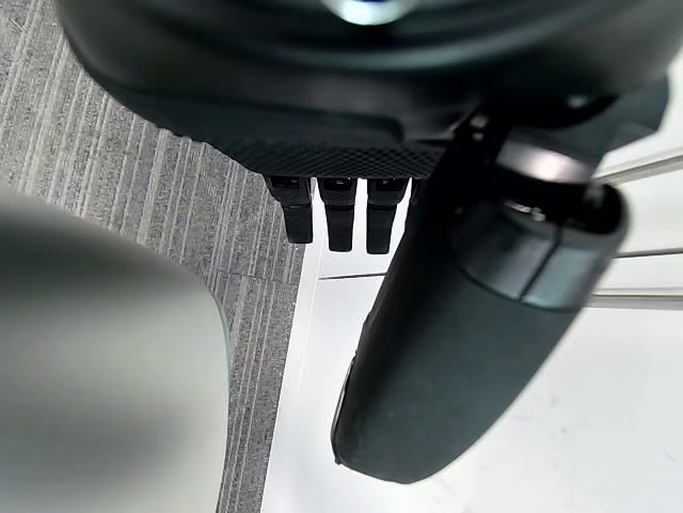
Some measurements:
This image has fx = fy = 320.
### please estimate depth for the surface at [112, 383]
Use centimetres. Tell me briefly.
8.0cm from the camera.

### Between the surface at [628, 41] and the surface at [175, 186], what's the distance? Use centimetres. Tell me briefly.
Approximately 66.3cm.

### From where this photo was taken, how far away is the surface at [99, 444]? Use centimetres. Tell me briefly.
I'd say 7.3cm.

